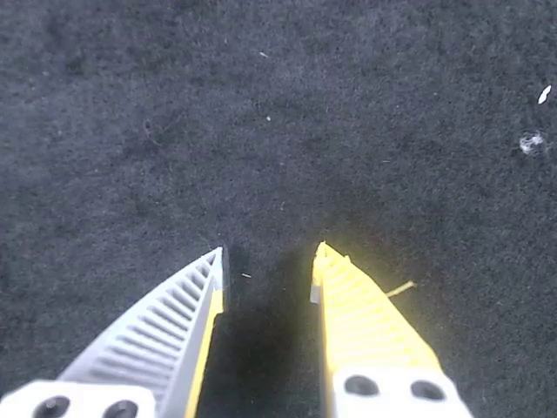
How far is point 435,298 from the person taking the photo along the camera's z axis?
0.480ft

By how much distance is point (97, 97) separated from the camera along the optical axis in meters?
0.120

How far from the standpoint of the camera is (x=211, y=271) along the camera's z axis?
4.28 inches

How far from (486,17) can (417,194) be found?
0.065 m

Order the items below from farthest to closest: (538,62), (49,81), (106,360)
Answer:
(538,62), (49,81), (106,360)

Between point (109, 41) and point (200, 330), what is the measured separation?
88mm

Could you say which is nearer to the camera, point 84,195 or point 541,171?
point 84,195

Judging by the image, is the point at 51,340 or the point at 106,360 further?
the point at 51,340

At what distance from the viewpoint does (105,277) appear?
12.6cm

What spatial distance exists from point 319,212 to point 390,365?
0.063 metres

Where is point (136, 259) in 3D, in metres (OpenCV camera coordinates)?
(-0.043, 0.018, 0.127)

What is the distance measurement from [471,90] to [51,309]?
15.7 cm

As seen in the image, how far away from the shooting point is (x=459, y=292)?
5.82 inches

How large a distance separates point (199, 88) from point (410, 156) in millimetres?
75

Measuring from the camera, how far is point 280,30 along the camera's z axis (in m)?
0.126

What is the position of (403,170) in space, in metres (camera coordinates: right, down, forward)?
(0.047, -0.012, 0.139)

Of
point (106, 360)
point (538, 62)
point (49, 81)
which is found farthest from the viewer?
point (538, 62)

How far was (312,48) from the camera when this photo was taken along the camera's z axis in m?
0.128

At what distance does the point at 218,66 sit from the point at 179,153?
0.098 feet

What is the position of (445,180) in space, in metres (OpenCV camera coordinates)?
(0.063, -0.008, 0.142)

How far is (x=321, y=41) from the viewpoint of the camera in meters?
0.128

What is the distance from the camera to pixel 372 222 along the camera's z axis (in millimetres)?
139
